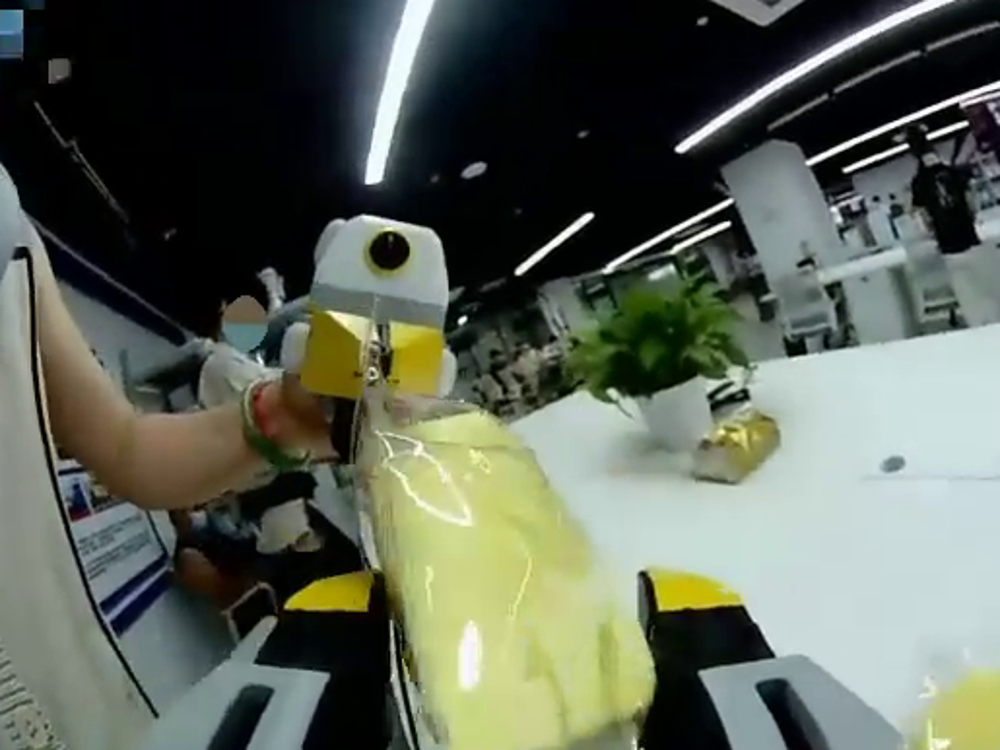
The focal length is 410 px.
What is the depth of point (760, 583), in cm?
32.1
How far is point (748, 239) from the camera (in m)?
4.31
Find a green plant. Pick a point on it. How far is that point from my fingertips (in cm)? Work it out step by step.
Where the fingertips would meet: pixel (548, 564), depth ≈ 12.8 cm
Green plant: pixel (668, 339), depth ≈ 69.1 cm
Forward = object depth - fingertip depth = 69.1 - 12.8 = 56.3 cm
Right of the fingertips ≈ 26.5 cm
Down from the fingertips ≈ -15.8 cm
Total distance = √(forward² + right² + down²) = √(56.3² + 26.5² + (-15.8)²) = 64.2 cm
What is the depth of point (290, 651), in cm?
6.2
